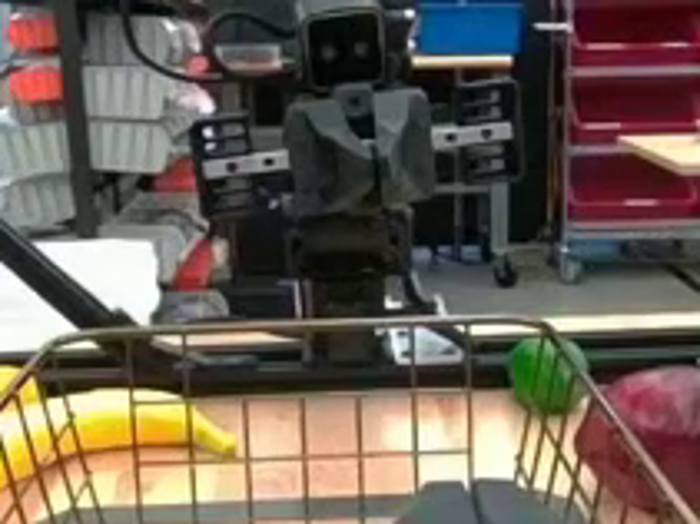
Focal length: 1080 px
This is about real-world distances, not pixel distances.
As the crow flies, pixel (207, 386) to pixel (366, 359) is 115 mm.
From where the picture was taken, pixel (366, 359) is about 769 mm away.
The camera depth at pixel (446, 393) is 706 mm.
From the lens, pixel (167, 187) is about 2995 mm away.
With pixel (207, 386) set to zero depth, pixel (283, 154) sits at -155 mm.
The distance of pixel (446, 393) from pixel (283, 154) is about 207 mm.
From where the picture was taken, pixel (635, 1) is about 4364 mm away.
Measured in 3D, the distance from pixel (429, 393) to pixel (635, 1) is 3942 mm.
